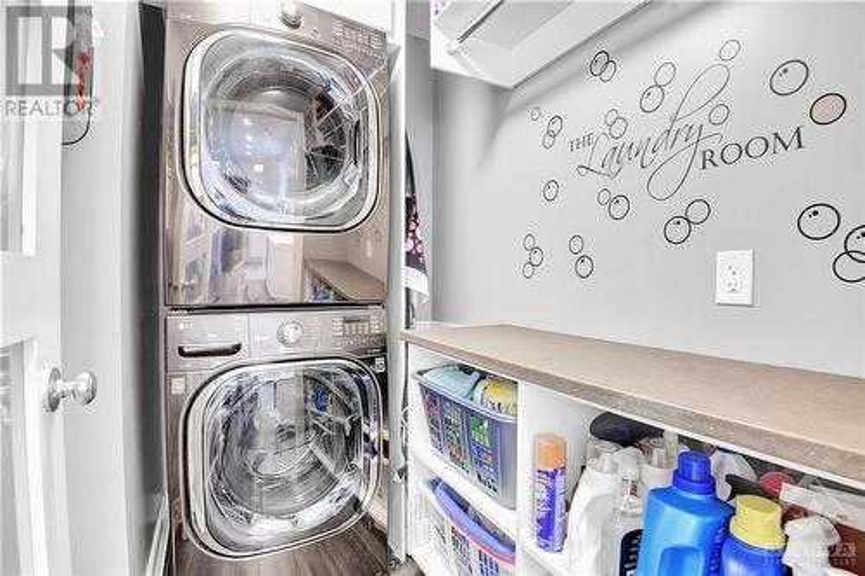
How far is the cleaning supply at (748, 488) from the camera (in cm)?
73.3
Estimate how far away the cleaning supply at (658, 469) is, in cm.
79.8
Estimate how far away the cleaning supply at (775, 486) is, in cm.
71.7
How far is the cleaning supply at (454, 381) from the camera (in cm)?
117.9
